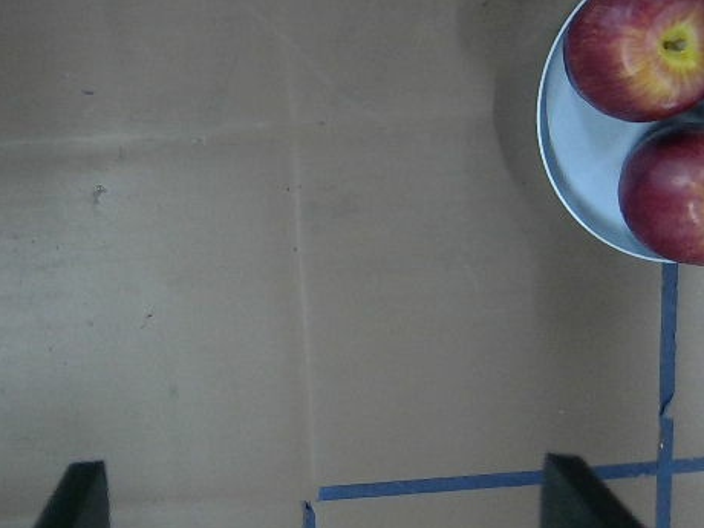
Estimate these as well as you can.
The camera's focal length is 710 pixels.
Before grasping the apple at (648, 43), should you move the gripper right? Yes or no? Yes.
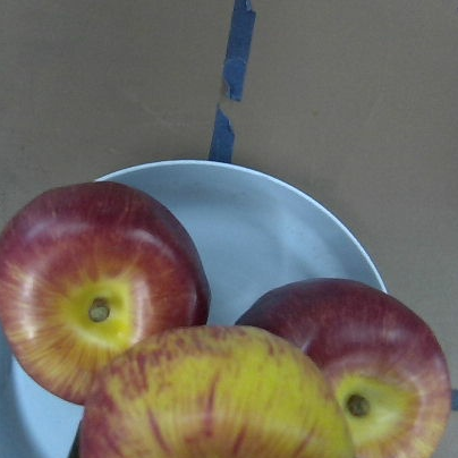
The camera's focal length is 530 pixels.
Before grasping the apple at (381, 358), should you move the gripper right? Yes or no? Yes.
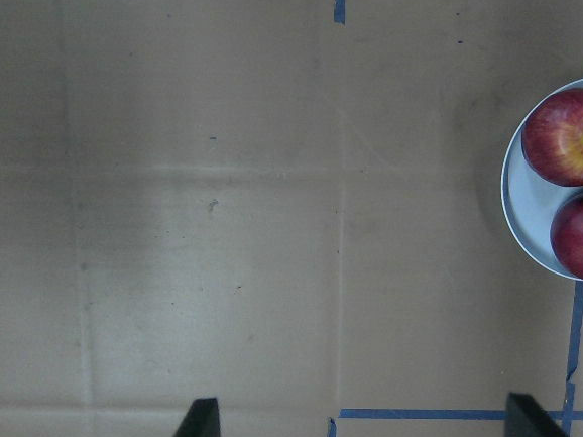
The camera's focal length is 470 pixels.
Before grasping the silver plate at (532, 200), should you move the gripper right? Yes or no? Yes.
